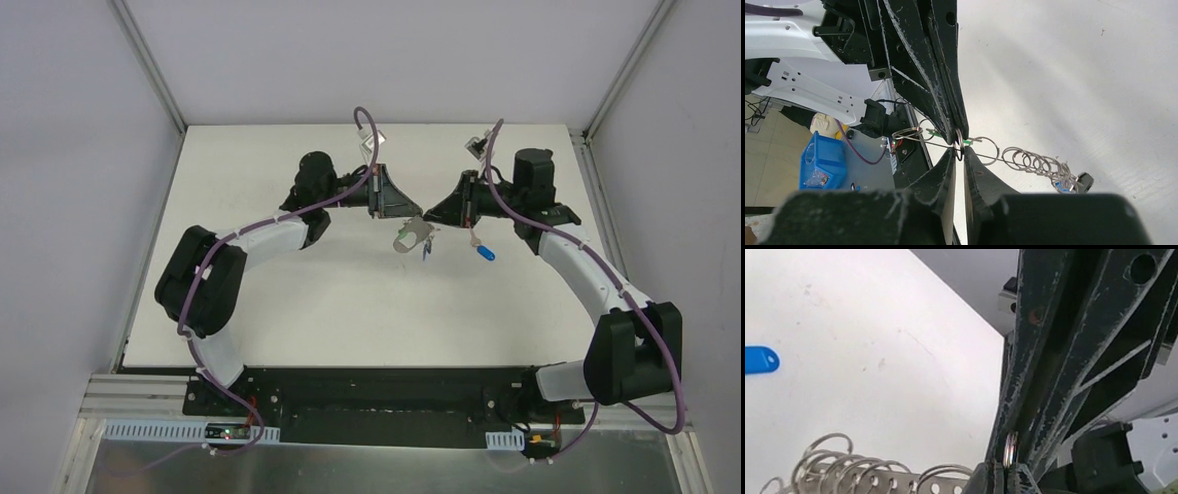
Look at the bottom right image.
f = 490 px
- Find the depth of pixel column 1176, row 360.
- 76.8 centimetres
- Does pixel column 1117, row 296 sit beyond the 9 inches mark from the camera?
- no
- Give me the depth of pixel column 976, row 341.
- 65.5 centimetres
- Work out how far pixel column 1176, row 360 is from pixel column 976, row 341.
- 34.9 centimetres
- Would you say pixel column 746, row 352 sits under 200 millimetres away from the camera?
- no
